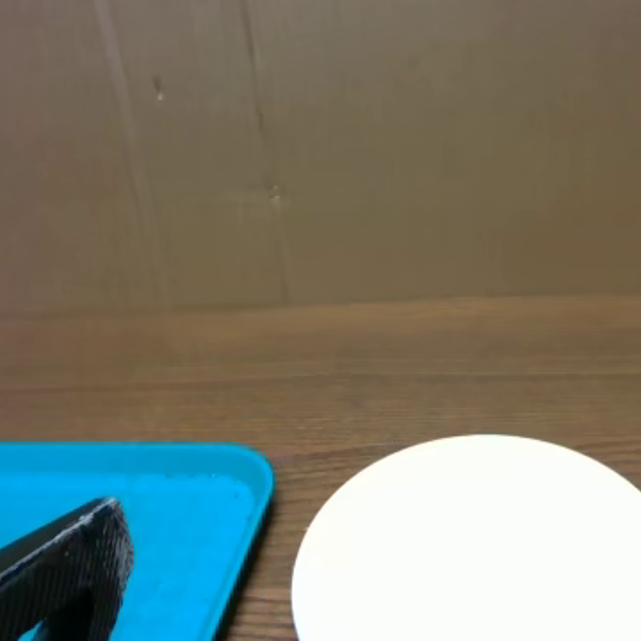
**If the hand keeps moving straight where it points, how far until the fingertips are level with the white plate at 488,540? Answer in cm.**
16.2

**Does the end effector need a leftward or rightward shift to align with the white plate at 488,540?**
right

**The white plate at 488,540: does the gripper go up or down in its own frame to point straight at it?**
down

